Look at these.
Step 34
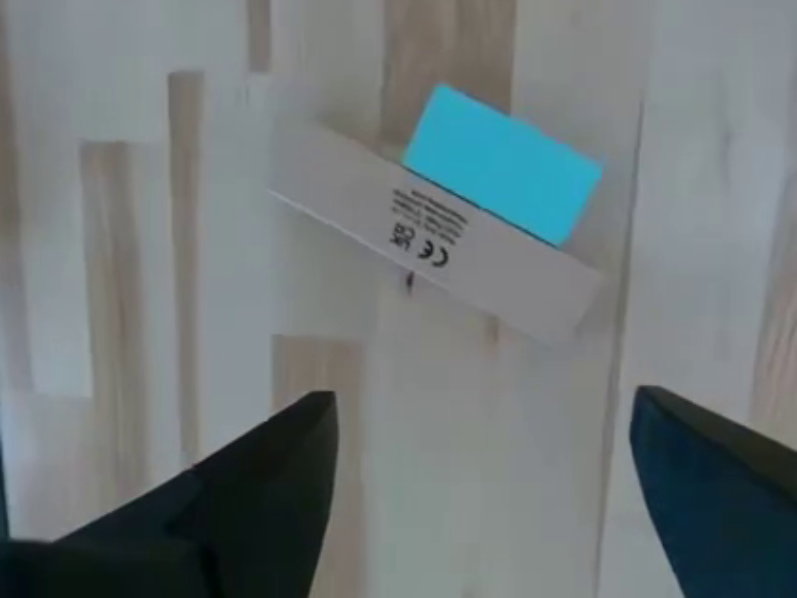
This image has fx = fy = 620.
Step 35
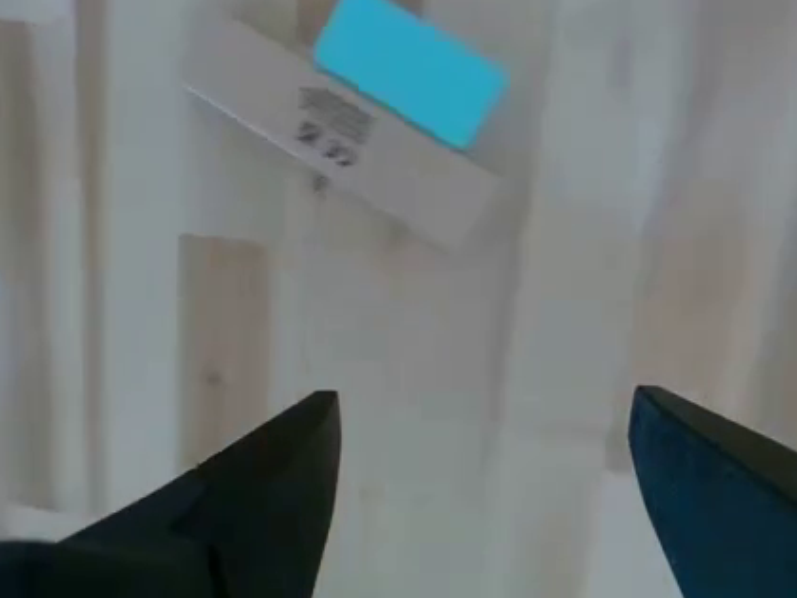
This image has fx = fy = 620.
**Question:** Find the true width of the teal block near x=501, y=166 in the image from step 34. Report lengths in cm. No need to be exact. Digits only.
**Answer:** 3

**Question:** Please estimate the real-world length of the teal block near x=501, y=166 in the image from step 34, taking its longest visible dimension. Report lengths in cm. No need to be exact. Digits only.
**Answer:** 6

